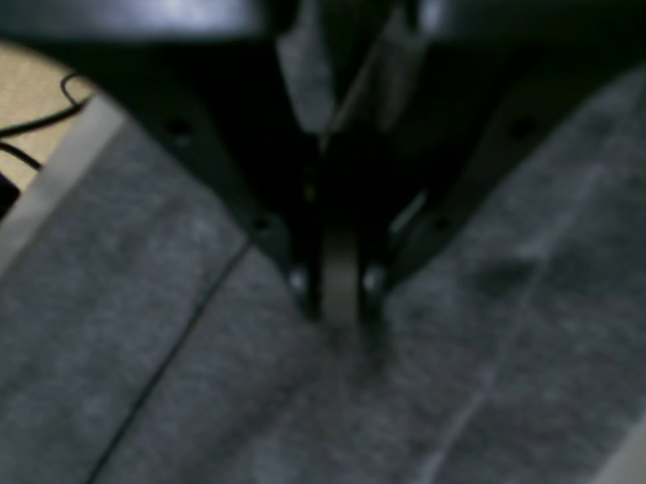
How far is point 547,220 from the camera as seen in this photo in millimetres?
116

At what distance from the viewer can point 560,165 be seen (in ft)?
0.38

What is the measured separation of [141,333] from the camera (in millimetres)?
133

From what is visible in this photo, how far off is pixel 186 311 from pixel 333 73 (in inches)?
3.22

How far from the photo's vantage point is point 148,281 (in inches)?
5.16

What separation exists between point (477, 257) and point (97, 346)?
11.3 centimetres

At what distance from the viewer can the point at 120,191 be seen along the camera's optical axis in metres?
0.13

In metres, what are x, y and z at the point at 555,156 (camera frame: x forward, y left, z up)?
(0.115, -0.063, 0.023)

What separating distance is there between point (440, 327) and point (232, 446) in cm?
6.9

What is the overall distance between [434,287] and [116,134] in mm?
101

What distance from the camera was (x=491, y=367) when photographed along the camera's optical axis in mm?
118

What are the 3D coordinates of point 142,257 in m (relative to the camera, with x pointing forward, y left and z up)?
(0.130, 0.052, -0.004)

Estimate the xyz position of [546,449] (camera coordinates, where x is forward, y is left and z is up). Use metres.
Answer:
(0.115, -0.058, -0.054)

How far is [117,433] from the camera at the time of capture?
0.445ft

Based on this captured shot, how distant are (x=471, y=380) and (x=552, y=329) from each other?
2.6cm

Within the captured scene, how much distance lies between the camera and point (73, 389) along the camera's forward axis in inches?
5.34

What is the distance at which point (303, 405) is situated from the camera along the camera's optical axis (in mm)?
126

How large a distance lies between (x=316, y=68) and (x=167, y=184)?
5.4cm
